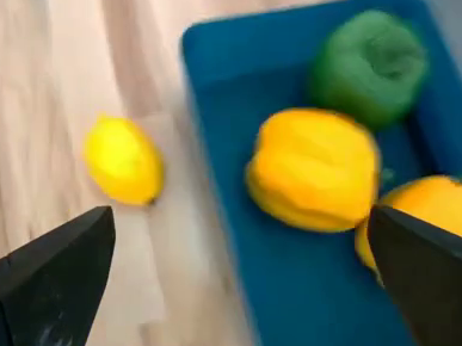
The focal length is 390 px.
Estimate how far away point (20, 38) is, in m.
0.315
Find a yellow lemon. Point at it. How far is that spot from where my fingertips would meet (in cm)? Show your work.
Where the fingertips would meet: pixel (245, 226), depth ≈ 10.9 cm
Yellow lemon: pixel (123, 160), depth ≈ 25.0 cm
Ahead = object depth - fingertip depth = 25.0 - 10.9 = 14.1 cm
Right of the fingertips ≈ -6.5 cm
Down from the fingertips ≈ -1.9 cm
Total distance = sqrt(ahead^2 + right^2 + down^2) = sqrt(14.1^2 + (-6.5)^2 + (-1.9)^2) = 15.6 cm
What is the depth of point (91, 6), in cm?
32.9
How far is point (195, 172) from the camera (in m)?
0.296
